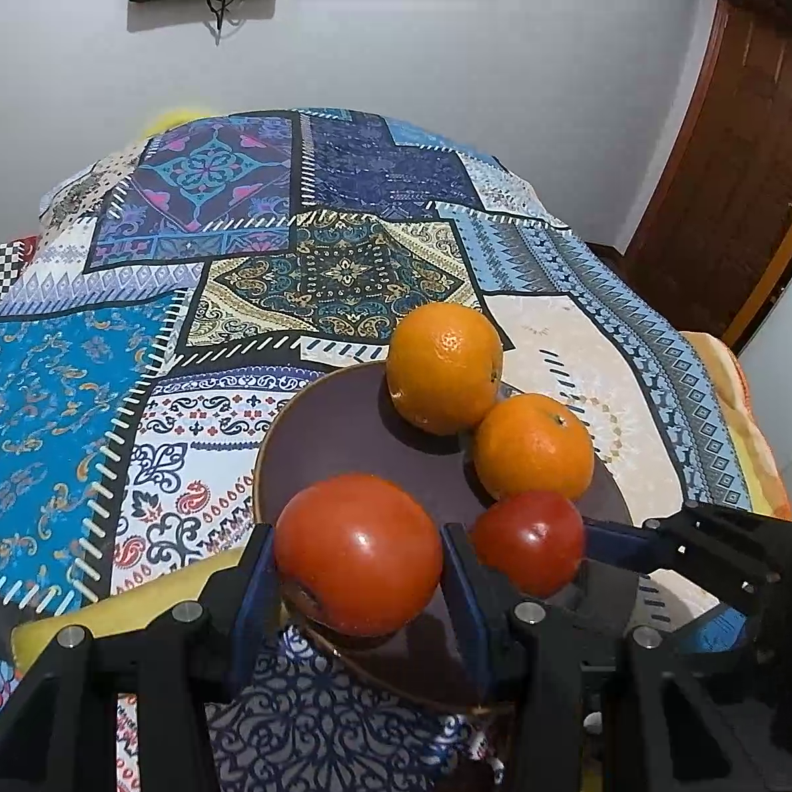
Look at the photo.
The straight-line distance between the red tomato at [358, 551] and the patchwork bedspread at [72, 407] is 21 cm.
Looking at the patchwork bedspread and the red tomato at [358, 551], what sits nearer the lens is the red tomato.
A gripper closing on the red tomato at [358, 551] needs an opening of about 4 cm.
